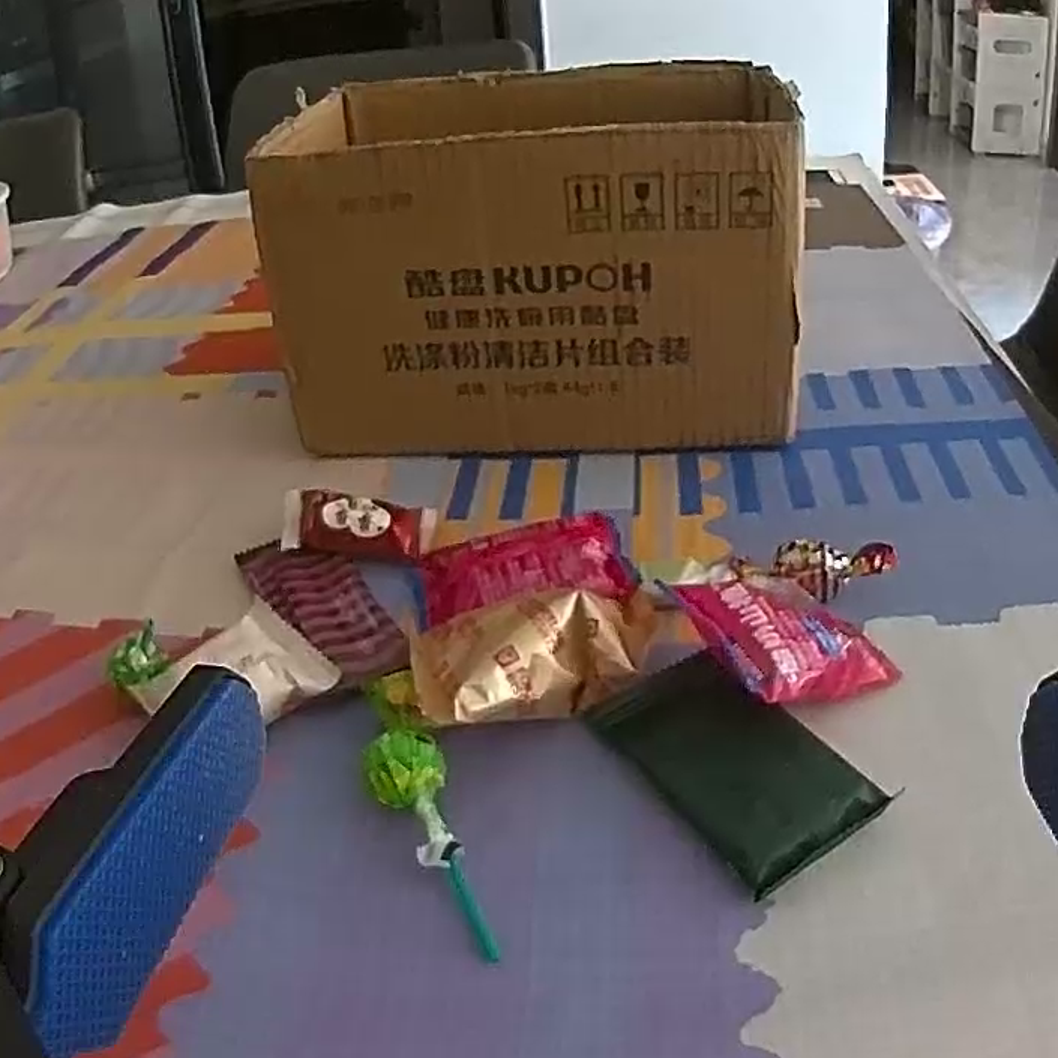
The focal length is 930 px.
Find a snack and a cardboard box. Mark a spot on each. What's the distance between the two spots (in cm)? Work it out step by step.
Snack: pixel (575, 553), depth ≈ 34.2 cm
Cardboard box: pixel (492, 261), depth ≈ 37.6 cm
Offset in the image plane ≈ 12.0 cm
Depth offset = 37.6 - 34.2 = 3.4 cm
Total distance = √(offset in the image plane² + depth offset²) = √(12.0² + 3.4²) = 12.5 cm
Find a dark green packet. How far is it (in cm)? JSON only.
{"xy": [767, 796], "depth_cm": 24.6}
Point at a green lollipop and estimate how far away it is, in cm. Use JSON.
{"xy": [401, 763], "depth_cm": 24.9}
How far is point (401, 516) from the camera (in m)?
0.361
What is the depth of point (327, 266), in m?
0.377
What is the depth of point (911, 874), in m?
0.230
